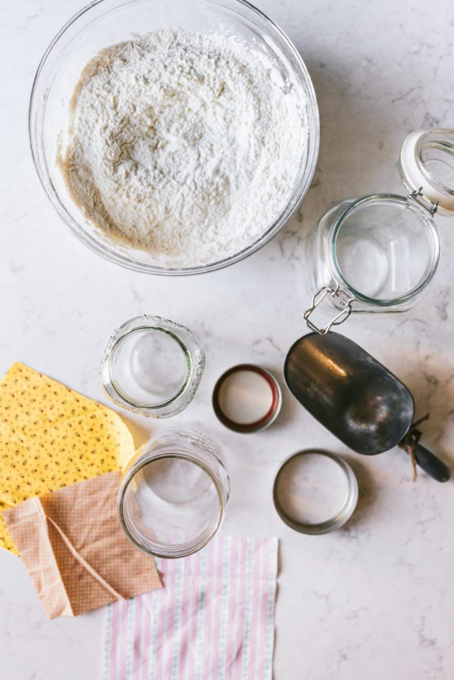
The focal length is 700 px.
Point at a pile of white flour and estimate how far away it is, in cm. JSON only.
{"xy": [183, 145], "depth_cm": 62.4}
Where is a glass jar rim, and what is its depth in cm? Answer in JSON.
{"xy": [401, 204], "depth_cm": 59.9}
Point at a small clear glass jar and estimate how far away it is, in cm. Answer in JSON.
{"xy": [173, 494], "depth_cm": 66.3}
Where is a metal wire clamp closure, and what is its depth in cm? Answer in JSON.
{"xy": [336, 300], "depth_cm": 63.2}
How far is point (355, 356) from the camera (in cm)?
60.4
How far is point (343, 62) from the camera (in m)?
0.669
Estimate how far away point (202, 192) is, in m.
0.626
